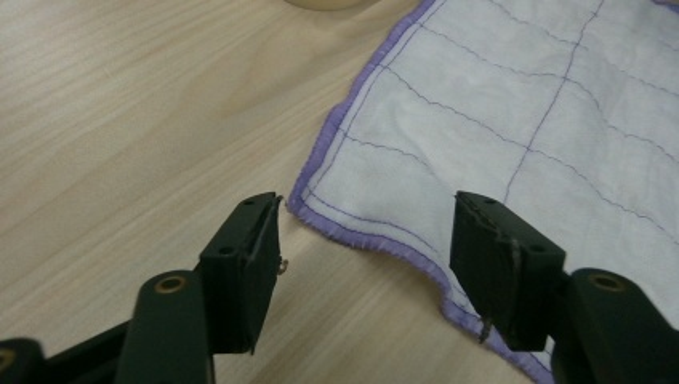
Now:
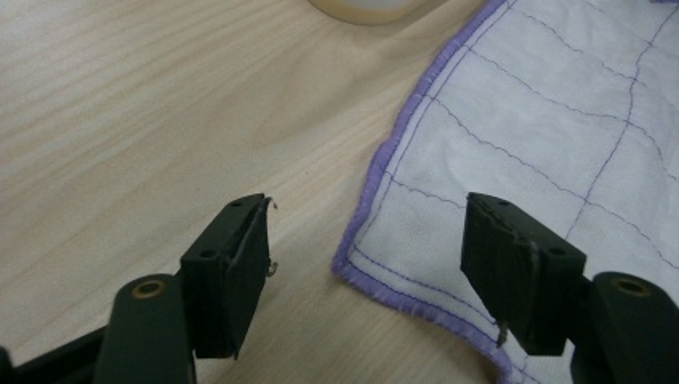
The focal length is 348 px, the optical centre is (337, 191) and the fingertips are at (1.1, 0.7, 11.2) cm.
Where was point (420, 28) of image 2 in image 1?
[377, 10]
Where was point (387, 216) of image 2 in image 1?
[341, 165]
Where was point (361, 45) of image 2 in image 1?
[321, 27]
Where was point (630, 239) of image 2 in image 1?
[567, 178]
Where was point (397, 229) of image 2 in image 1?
[350, 176]
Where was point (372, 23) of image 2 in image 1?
[332, 8]
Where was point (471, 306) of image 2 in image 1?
[411, 233]
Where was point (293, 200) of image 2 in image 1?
[257, 156]
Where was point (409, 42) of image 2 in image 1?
[365, 23]
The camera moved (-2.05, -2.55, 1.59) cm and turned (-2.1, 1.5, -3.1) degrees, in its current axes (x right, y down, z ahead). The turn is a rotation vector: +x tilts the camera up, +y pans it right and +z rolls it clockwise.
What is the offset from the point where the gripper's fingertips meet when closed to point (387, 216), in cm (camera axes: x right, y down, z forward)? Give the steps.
Same point in image 1: (341, 165)
Lens distortion: small
With the camera's turn undone = (341, 165) rotated by (2.1, -1.5, 3.1) degrees = (334, 152)
Parallax in y = 152 - 216 = -64 px
Pixels from centre = 152 - 191 = -39 px
Depth = (focal length * move down - pixels from centre * move ahead) / parallax = (348 * (-2.55) - (-39) * 1.59) / (-64) = (-887.4 - (-62.01)) / (-64) = -825.39 / (-64) = 12.9 cm
Right of the camera = (x - centre x) * depth / focal length = (387 - 337) * 12.9 / 348 = 1.9 cm
Down from the camera = (y - centre y) * depth / focal length = (216 - 191) * 12.9 / 348 = 0.9 cm
Offset = (right, down, depth) - fingertips = (1.9, 0.9, 12.9) - (1.1, 0.7, 11.2) = (0.8, 0.2, 1.7) cm
Between the fingers? maybe
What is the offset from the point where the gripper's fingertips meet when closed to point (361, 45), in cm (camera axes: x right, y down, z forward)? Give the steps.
Same point in image 1: (321, 27)
Lens distortion: small
With the camera's turn undone = (321, 27) rotated by (2.1, -1.5, 3.1) degrees = (321, 10)
Parallax in x = 321 - 361 = -40 px
Pixels from centre = 321 - 337 = -16 px
Depth = (focal length * move right - pixels from centre * move ahead) / parallax = (348 * (-2.05) - (-16) * 1.59) / (-40) = (-713.4 - (-25.44)) / (-40) = -687.96 / (-40) = 17.2 cm
Right of the camera = (x - centre x) * depth / focal length = (361 - 337) * 17.2 / 348 = 1.2 cm
Down from the camera = (y - centre y) * depth / focal length = (45 - 191) * 17.2 / 348 = -7.2 cm
Offset = (right, down, depth) - fingertips = (1.2, -7.2, 17.2) - (1.1, 0.7, 11.2) = (0.1, -7.9, 6.0) cm
Between the fingers? no
